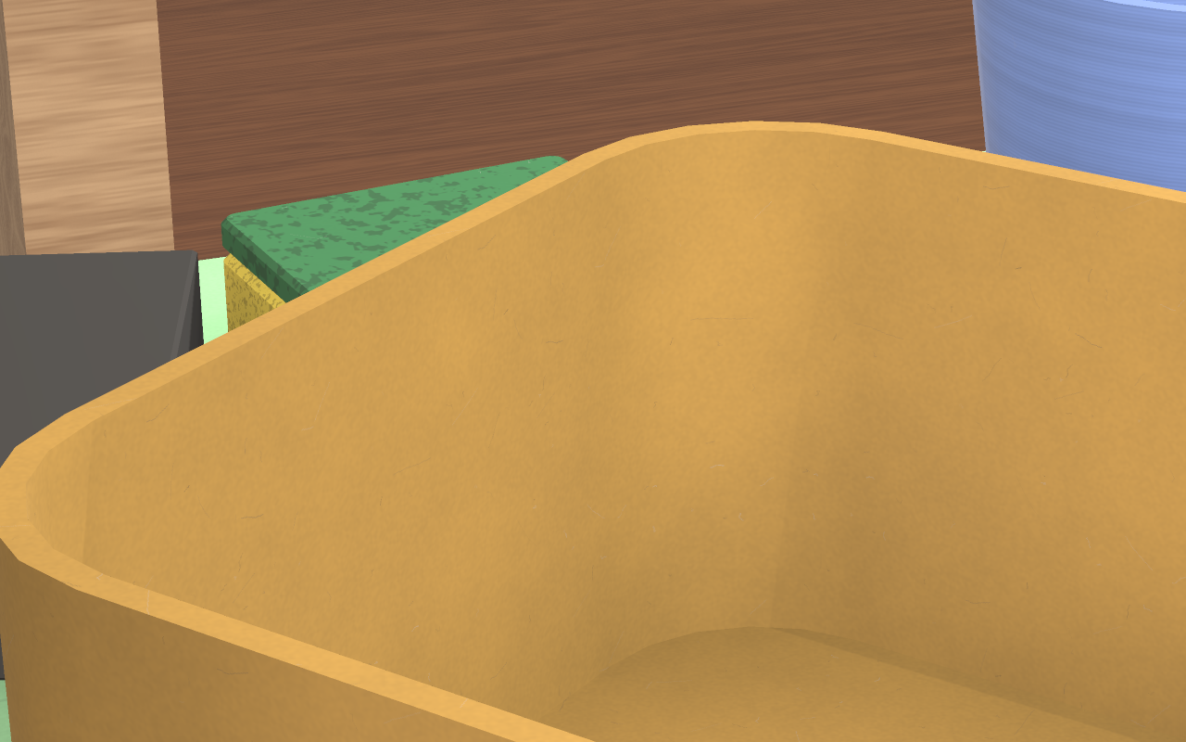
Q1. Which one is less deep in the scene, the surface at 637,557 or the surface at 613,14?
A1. When the surface at 637,557 and the surface at 613,14 are compared by distance to the camera, the closer is the surface at 637,557.

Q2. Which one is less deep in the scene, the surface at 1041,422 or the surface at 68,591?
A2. When the surface at 1041,422 and the surface at 68,591 are compared by distance to the camera, the closer is the surface at 68,591.

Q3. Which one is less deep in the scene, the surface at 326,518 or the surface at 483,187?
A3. When the surface at 326,518 and the surface at 483,187 are compared by distance to the camera, the closer is the surface at 326,518.

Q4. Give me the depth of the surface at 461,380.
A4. The z-distance from the camera to the surface at 461,380 is 38.4 cm.

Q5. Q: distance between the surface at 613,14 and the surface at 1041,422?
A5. The surface at 613,14 and the surface at 1041,422 sit about 322.7 cm from each other.

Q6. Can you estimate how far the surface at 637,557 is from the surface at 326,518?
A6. The segment joining the surface at 326,518 and the surface at 637,557 has a length of 7.6 cm.

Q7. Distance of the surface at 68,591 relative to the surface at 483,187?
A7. The distance from the surface at 483,187 to the surface at 68,591 is 25.4 cm.

